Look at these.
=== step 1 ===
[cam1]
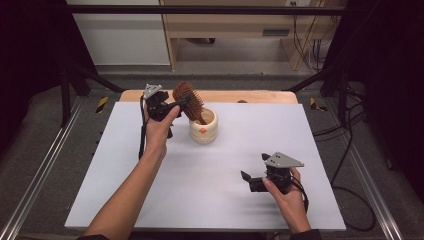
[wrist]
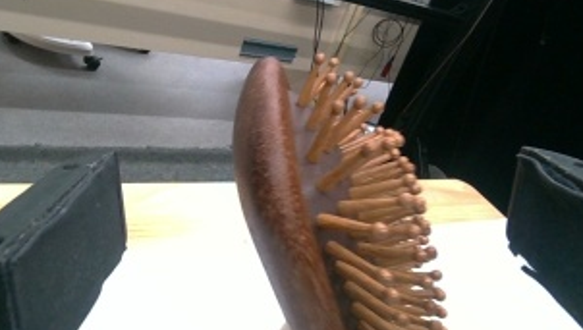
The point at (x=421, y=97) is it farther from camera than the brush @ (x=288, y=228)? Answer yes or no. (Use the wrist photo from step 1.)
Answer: Yes
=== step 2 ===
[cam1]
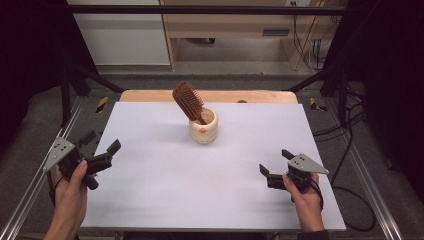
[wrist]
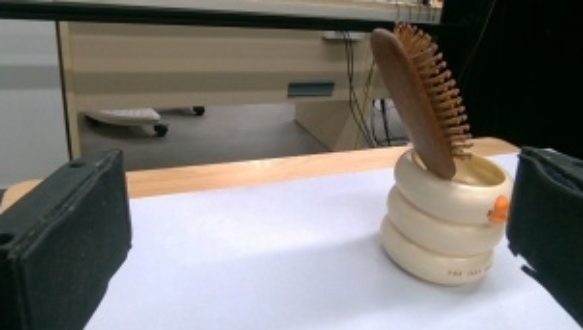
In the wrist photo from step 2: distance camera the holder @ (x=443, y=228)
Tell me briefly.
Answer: That's 35.2 cm.
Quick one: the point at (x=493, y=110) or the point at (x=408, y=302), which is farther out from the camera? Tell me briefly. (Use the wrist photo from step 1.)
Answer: That would be the point at (x=493, y=110).
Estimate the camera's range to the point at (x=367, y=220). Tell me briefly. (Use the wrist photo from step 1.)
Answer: Roughly 9.3 cm.
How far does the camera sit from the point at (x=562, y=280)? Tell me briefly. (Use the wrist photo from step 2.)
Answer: Close to 8.3 cm.
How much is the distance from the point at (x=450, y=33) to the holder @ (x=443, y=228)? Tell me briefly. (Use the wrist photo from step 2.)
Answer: About 129.1 cm apart.
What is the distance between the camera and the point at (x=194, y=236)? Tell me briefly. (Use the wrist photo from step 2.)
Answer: I'd say 39.1 cm.
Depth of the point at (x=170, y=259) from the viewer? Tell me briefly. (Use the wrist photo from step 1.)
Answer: Somewhere near 30.4 cm.
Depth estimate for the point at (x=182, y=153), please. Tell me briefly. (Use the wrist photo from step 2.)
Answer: Roughly 182.3 cm.
